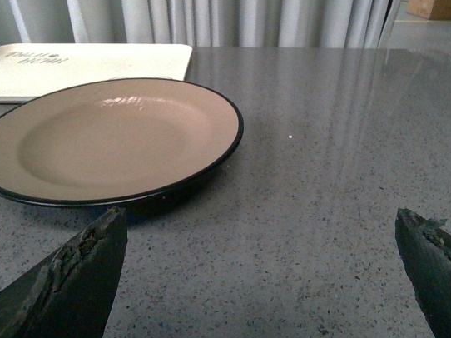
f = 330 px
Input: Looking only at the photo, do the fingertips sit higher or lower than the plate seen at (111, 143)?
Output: In the photo, the fingertips appear lower than the plate seen at (111, 143).
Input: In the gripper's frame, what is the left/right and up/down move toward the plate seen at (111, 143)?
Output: Move 120 millimeters to the left and 90 millimeters down.
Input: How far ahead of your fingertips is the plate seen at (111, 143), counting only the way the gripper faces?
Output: 201 millimeters or so.
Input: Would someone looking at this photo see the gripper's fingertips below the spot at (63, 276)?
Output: No.
